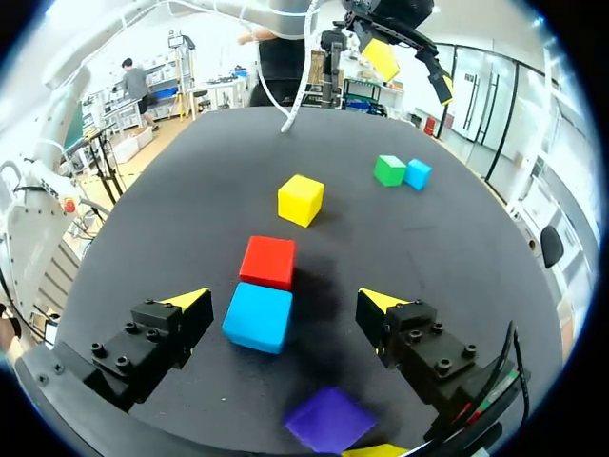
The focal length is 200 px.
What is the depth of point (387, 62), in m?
0.122
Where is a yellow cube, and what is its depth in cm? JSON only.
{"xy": [301, 194], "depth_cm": 16.1}
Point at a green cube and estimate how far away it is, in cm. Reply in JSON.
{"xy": [390, 170], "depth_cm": 22.0}
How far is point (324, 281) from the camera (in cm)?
13.9
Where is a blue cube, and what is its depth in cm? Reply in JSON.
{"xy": [257, 318], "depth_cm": 8.9}
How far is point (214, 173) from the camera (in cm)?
23.8
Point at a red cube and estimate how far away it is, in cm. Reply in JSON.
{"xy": [269, 259], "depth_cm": 11.5}
